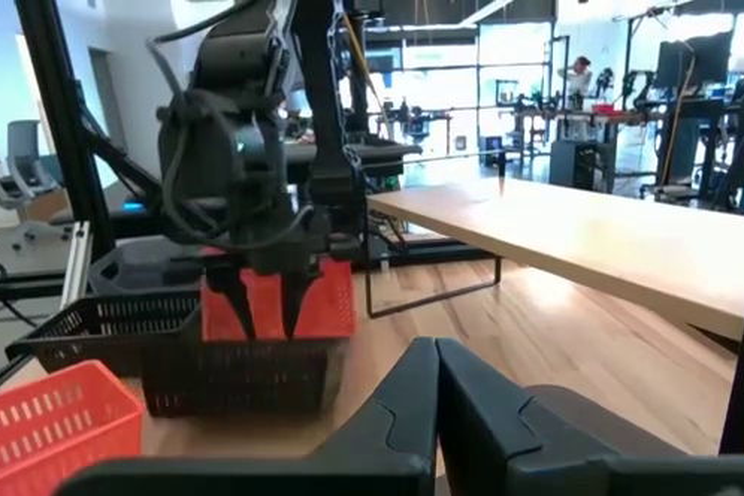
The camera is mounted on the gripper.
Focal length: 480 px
> In the end effector's frame, what displacement reaches the black basket at pixel (x=206, y=378) (metres)? Roughly is fine.
0.17 metres to the left, 0.17 metres down and 0.26 metres forward, gripper frame.
> In the end effector's frame, what displacement reaches the orange basket at pixel (x=6, y=445) (metres)? Roughly is fine.
0.30 metres to the left, 0.19 metres down and 0.19 metres forward, gripper frame.
